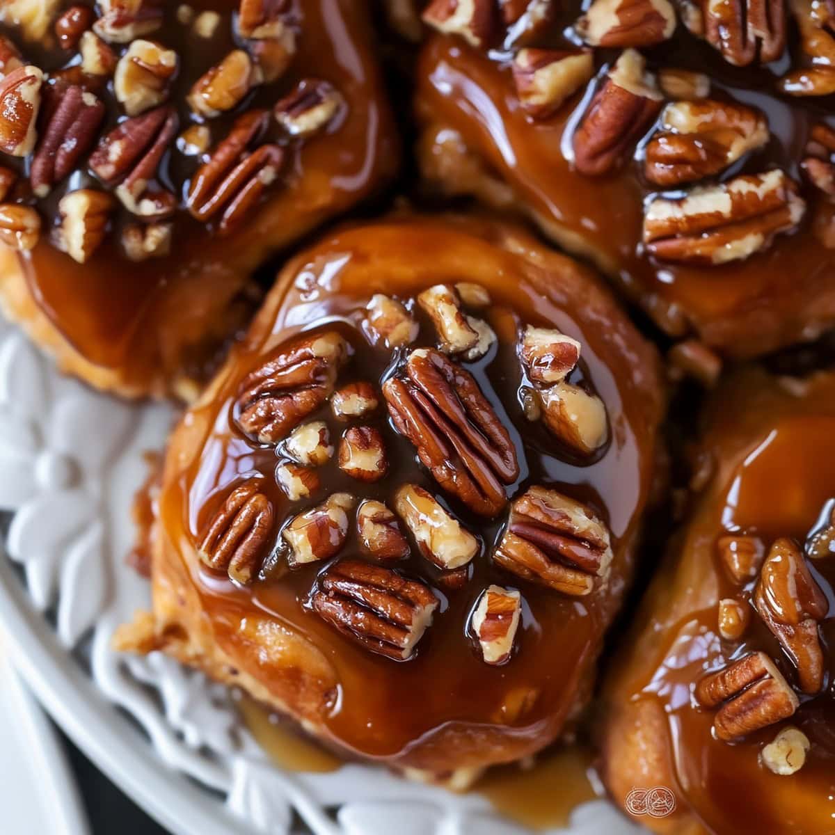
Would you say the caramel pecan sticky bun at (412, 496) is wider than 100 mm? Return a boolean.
false
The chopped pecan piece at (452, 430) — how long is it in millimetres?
27 mm
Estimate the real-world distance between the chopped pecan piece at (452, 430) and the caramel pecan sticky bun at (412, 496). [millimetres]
12 mm
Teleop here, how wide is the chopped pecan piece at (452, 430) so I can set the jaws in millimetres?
14 mm
